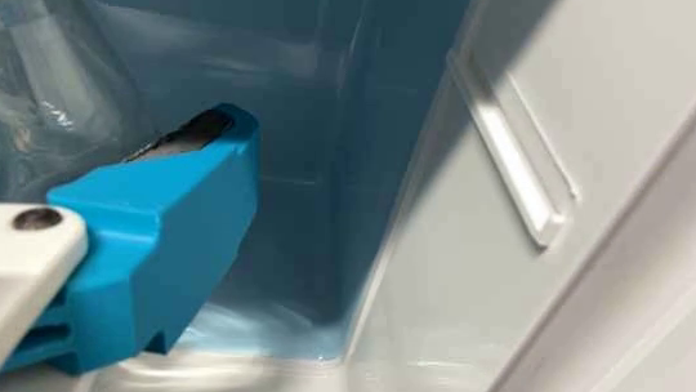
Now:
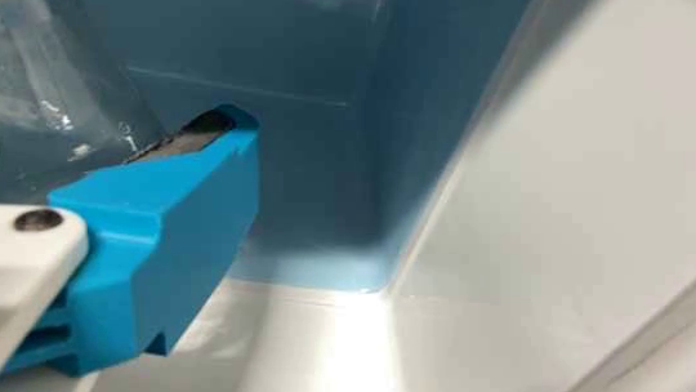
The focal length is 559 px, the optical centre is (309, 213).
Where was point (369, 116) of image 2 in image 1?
[332, 195]
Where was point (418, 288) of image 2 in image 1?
[362, 358]
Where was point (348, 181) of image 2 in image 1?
[313, 255]
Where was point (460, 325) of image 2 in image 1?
out of view
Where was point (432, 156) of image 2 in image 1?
[369, 244]
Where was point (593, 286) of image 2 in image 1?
[452, 374]
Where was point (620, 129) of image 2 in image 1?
[463, 254]
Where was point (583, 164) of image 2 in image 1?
[447, 276]
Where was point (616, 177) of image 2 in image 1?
[462, 291]
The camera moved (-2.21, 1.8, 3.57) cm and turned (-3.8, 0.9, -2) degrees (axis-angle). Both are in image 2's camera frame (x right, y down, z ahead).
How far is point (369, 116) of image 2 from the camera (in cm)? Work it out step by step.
Match in image 1: (332, 195)
Lens distortion: small
Corrected for the turn = (332, 195) rotated by (3.8, -0.9, 2) degrees = (325, 158)
Disparity in x = 325 - 369 = -44 px
Pixels from centre = 325 - 309 = 16 px
Depth = (focal length · move right - pixels from centre · move ahead) / disparity = (559 · (-2.21) - 16 · 3.57) / (-44) = (-1235.39 - 57.12) / (-44) = -1292.51 / (-44) = 29.4 cm
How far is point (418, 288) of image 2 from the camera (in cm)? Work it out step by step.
Match in image 1: (362, 358)
Lens distortion: small
Corrected for the turn = (362, 358) rotated by (3.8, -0.9, 2) degrees = (348, 320)
Disparity in x = 348 - 418 = -70 px
Pixels from centre = 348 - 309 = 39 px
Depth = (focal length · move right - pixels from centre · move ahead) / disparity = (559 · (-2.21) - 39 · 3.57) / (-70) = (-1235.39 - 139.23) / (-70) = -1374.62 / (-70) = 19.6 cm
